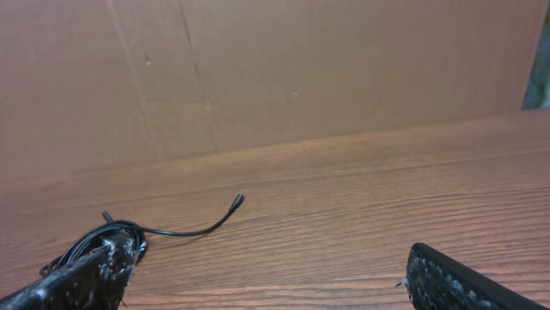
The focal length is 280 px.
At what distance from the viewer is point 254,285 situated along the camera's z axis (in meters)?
0.30

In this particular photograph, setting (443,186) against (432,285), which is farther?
(443,186)

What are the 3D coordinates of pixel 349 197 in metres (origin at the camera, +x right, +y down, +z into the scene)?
(0.115, 0.065, 0.417)

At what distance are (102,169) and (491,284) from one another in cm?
77.5

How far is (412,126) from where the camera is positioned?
603mm

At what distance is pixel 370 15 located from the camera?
0.52 m

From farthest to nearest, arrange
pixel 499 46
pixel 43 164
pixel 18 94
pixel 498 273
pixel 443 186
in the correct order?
pixel 43 164 → pixel 18 94 → pixel 499 46 → pixel 443 186 → pixel 498 273

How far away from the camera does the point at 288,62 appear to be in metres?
0.57

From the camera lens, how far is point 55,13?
0.54m

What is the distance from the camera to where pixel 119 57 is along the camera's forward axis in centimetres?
57.4

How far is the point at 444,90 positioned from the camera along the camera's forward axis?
0.58 m

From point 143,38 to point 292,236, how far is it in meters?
0.48

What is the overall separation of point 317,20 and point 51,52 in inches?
21.61

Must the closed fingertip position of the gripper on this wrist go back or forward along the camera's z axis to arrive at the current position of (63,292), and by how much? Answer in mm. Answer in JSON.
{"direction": "back", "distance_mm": 31}

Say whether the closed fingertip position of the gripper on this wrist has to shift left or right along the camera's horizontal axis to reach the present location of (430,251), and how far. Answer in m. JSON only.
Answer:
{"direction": "right", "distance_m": 0.049}

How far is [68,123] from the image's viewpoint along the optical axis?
642 mm

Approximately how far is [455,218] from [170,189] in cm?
46.0

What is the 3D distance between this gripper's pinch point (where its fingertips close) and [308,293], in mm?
221

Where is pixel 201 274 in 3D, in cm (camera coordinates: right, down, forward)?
(-8.5, 14.3, 33.1)

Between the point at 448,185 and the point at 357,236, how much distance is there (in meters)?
0.17

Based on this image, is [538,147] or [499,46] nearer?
[538,147]

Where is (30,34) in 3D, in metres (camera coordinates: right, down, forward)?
(-0.491, -0.243, 0.561)

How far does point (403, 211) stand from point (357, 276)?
126 millimetres

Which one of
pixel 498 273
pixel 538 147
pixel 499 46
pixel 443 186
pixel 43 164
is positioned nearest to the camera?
pixel 498 273

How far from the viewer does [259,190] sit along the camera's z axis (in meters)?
0.48

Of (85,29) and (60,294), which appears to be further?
(85,29)

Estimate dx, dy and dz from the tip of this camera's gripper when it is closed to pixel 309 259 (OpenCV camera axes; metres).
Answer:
(0.044, 0.088, 0.228)
